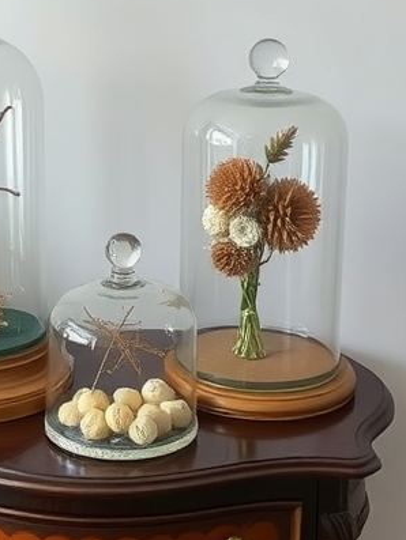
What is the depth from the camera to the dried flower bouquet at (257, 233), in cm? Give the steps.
Edges: (217, 164), (264, 355)
Actual span across the line of sight ≈ 24.8 cm
Span in pixels = √((264 - 217)² + (355 - 164)²) = 197 px
Focal length ≈ 1130 px
Depth = focal length × actual span / span in pixels = 1130 × 24.8 / 197 = 142.3 cm
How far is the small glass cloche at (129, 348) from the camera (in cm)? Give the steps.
Edges: (122, 233), (122, 462)
Actual span across the line of sight ≈ 29.0 cm
Span in pixels = 462 - 233 = 229 px
Depth = focal length × actual span / span in pixels = 1130 × 29.0 / 229 = 143.1 cm
